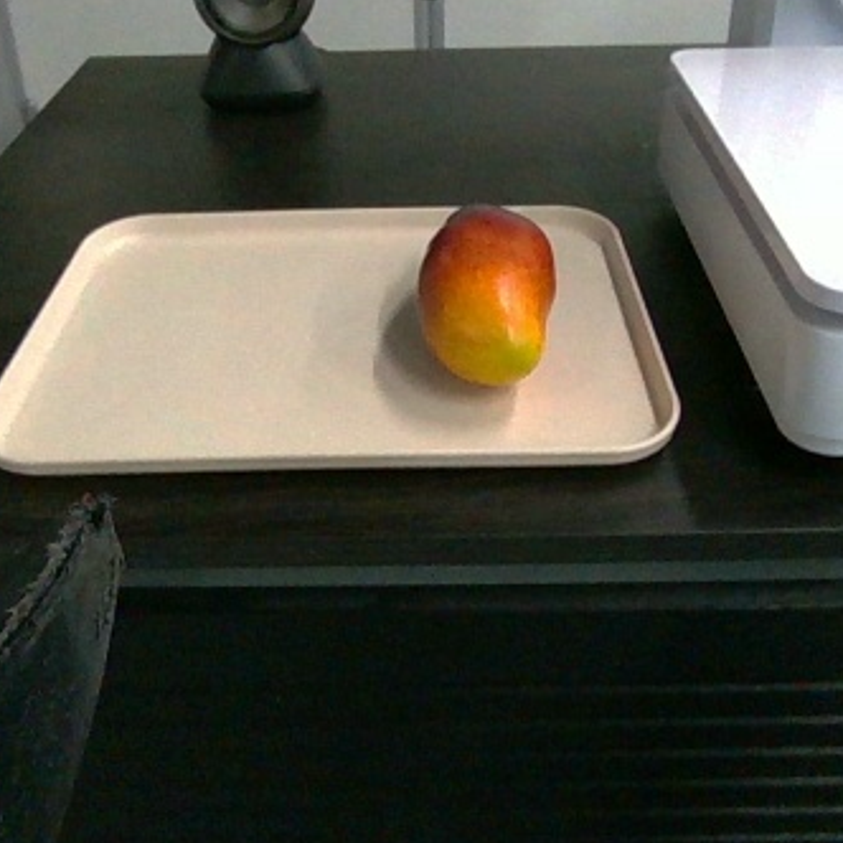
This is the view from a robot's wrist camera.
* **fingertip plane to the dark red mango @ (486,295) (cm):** 30.1
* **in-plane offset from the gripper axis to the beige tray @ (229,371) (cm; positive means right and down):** -10.2, 21.2
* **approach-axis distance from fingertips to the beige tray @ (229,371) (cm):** 31.8
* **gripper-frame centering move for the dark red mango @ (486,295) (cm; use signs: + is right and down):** 1.7, 16.0
